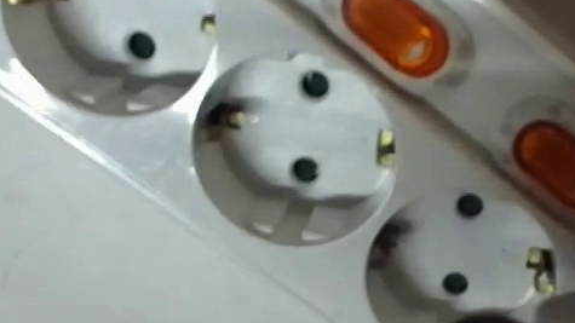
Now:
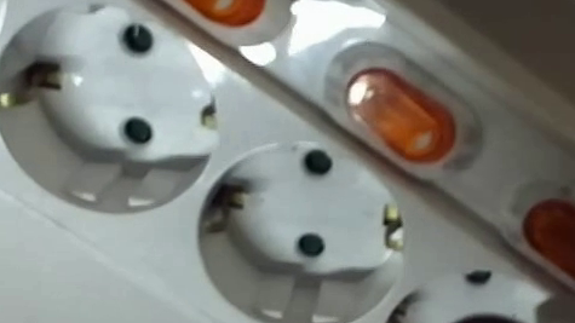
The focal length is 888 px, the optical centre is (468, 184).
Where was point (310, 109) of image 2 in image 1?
[307, 17]
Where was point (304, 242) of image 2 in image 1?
[299, 167]
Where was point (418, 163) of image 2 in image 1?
[410, 77]
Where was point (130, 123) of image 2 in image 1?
[134, 38]
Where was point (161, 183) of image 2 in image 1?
[161, 95]
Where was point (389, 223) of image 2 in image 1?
[382, 148]
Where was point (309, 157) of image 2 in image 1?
[306, 80]
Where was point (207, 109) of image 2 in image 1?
[208, 17]
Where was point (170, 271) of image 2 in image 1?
[163, 178]
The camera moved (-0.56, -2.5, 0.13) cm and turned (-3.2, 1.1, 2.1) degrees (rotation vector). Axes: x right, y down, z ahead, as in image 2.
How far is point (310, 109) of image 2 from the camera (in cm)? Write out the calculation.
In image 1: (307, 17)
Lens distortion: small
Without the rotation = (307, 17) rotated by (3.2, -1.1, -2.1) degrees = (280, -29)
Shift in y = -29 - 109 = -138 px
Pixels from centre = -29 - 184 = -213 px
Depth = (focal length * move down - pixels from centre * move ahead) / shift = (888 * (-2.5) - (-213) * 0.13) / (-138) = (-2220 - (-27.69)) / (-138) = -2192.31 / (-138) = 15.9 cm
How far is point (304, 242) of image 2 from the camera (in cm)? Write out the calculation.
In image 1: (299, 167)
Lens distortion: small
Without the rotation = (299, 167) rotated by (3.2, -1.1, -2.1) degrees = (279, 124)
Shift in y = 124 - 242 = -118 px
Pixels from centre = 124 - 184 = -60 px
Depth = (focal length * move down - pixels from centre * move ahead) / shift = (888 * (-2.5) - (-60) * 0.13) / (-118) = (-2220 - (-7.8)) / (-118) = -2212.2 / (-118) = 18.7 cm
